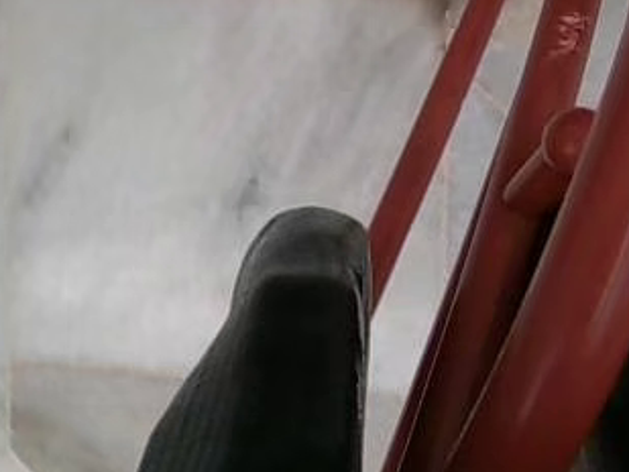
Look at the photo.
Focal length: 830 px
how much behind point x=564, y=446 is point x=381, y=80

Around 564 mm, I think.

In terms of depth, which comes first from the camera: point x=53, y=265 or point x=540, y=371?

Point x=540, y=371 is the nearer one.

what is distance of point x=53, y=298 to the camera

Looks like 718 mm.

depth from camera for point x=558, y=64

Around 99 mm.

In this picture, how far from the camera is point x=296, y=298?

It's about 69 mm away.

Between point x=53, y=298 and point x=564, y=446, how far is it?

Just about 700 mm.

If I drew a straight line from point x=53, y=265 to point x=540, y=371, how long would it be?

approx 693 mm

